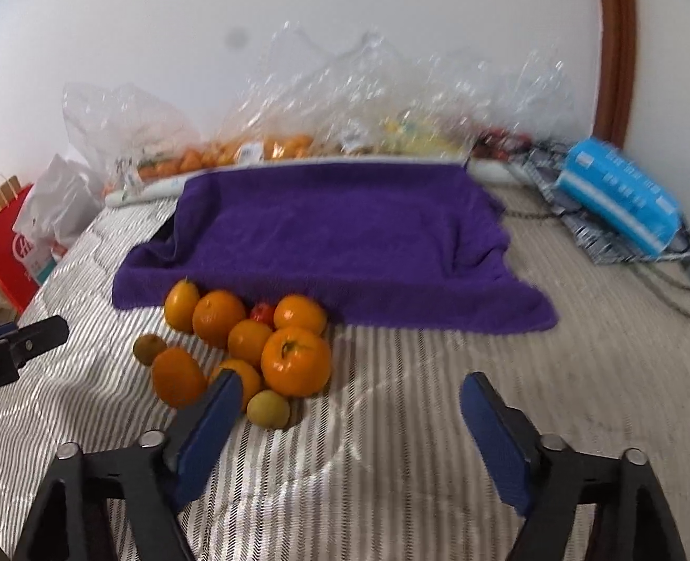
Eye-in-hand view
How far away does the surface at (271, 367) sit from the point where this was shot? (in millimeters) ~182 mm
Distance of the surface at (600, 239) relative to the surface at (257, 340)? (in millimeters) ~345 mm
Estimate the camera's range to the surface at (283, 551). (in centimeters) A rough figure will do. ~12 cm
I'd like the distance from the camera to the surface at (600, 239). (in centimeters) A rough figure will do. ~26 cm
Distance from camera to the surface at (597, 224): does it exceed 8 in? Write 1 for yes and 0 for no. 1
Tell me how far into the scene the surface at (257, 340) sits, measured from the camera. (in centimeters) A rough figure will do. ~20 cm
